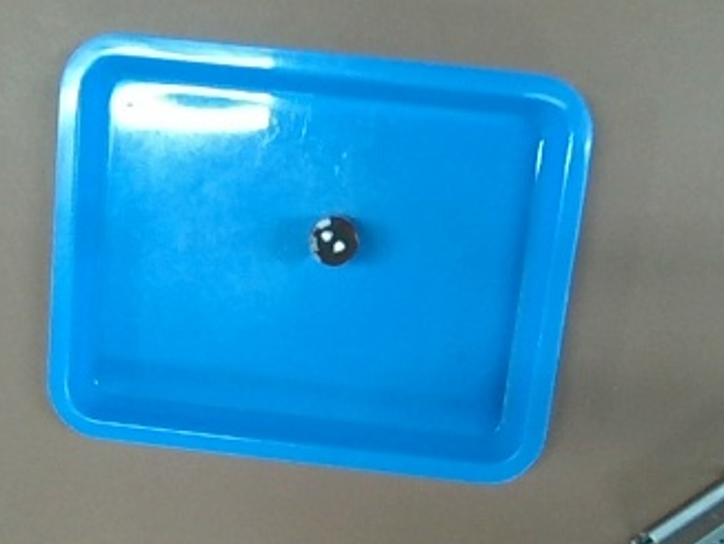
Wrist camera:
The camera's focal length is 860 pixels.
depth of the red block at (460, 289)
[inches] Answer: No red block in view.
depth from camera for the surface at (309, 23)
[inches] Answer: 22.1
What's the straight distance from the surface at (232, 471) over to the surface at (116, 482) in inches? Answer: 3.3
